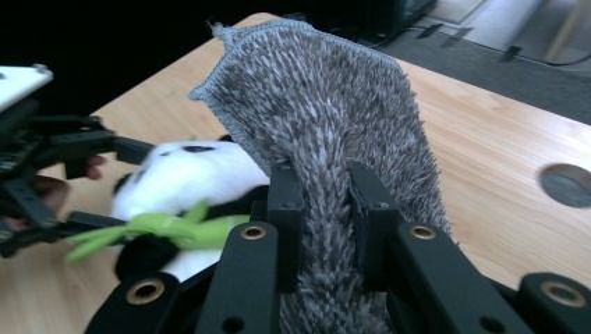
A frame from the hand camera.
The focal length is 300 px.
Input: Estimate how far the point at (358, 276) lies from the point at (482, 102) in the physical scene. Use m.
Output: 0.358
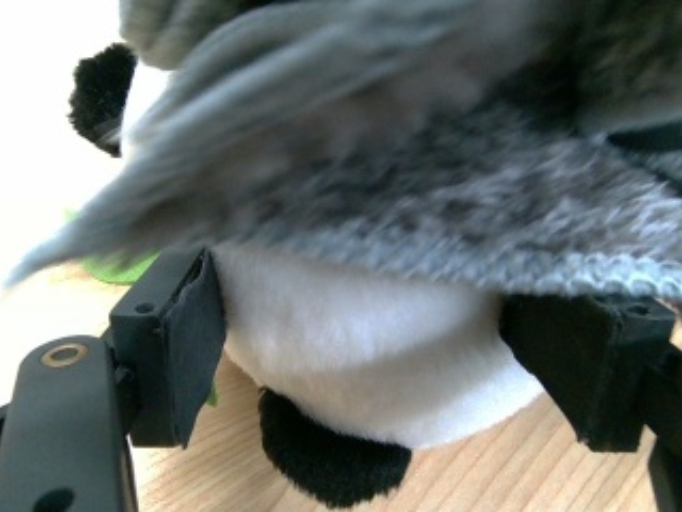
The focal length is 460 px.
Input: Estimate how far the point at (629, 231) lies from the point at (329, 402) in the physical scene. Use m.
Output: 0.060
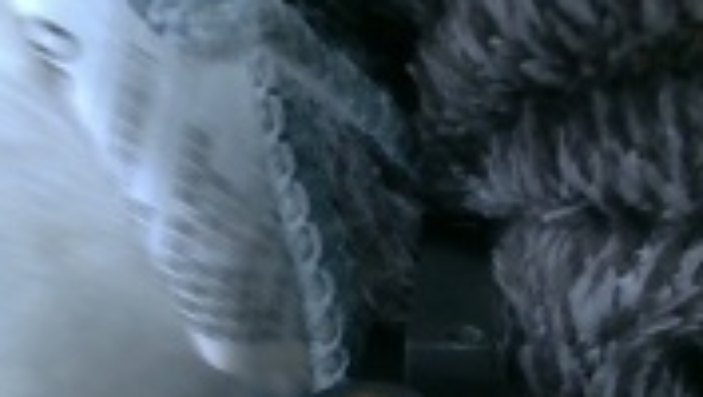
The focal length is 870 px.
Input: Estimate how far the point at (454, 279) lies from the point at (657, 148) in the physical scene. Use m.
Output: 0.023
